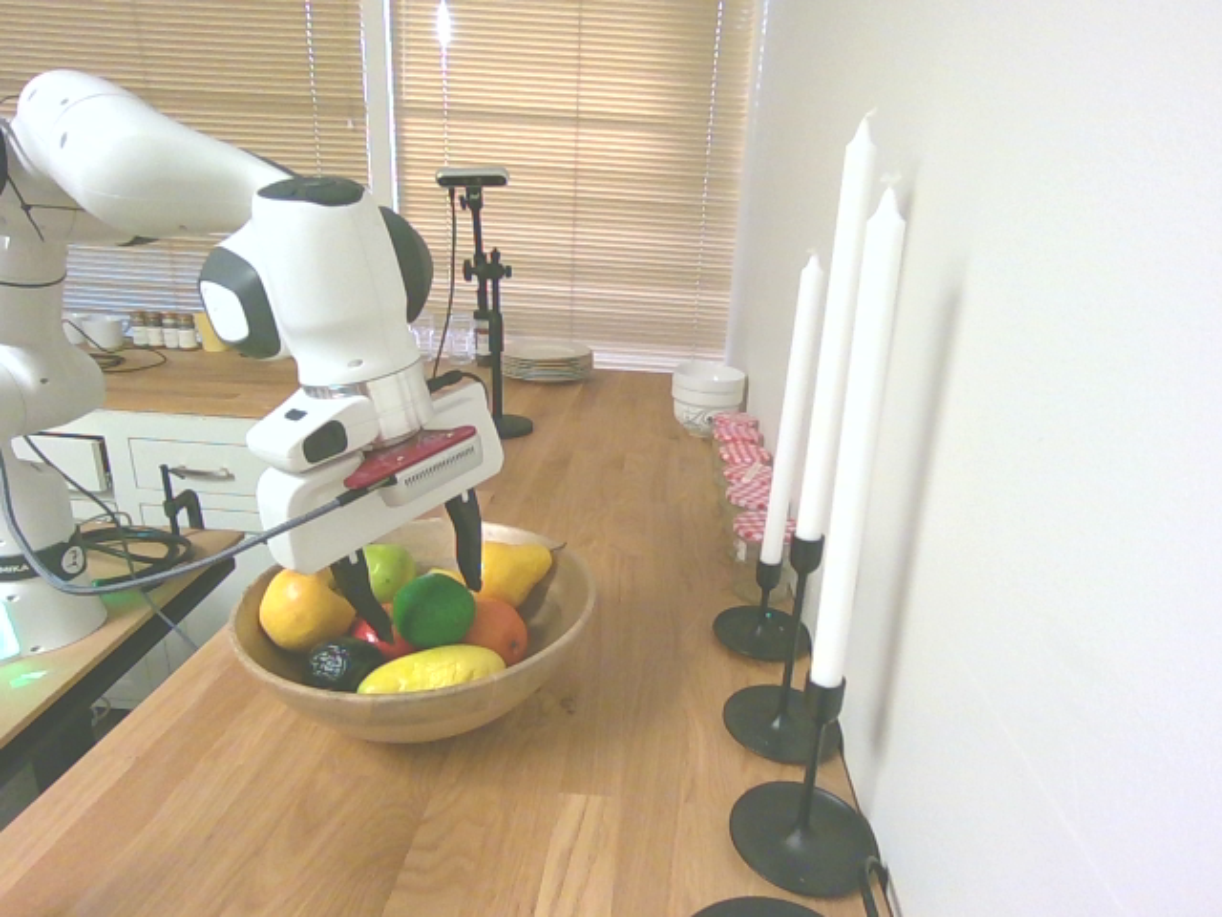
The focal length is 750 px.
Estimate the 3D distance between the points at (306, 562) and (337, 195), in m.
0.25
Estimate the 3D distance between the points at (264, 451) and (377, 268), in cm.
14.5
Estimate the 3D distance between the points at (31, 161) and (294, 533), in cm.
46.7
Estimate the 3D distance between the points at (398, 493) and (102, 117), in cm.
41.1
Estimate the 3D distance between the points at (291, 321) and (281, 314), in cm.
1.2
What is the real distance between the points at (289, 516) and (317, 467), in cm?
3.8
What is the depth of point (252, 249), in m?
0.51
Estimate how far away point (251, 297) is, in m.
0.51
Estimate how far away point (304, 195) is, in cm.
47.5
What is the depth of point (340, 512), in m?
0.54
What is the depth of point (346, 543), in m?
0.55
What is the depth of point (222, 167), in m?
0.66
